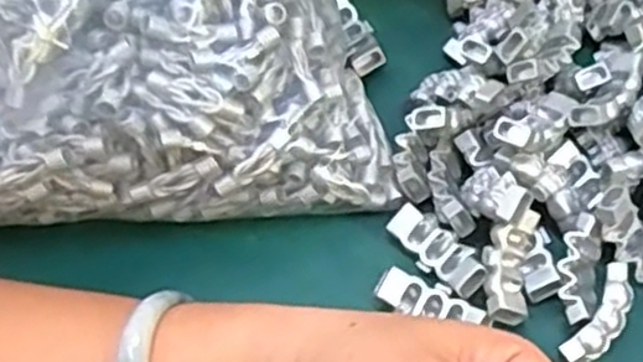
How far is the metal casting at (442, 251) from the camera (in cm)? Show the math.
Endpoints: (394, 214), (480, 288)
Real size ≈ 4.7 cm
Apparent size = √((480 - 394)² + (288 - 214)²) = 113 px
Focal length ≈ 840 px
Depth = focal length × real size / apparent size = 840 × 4.7 / 113 = 34.9 cm
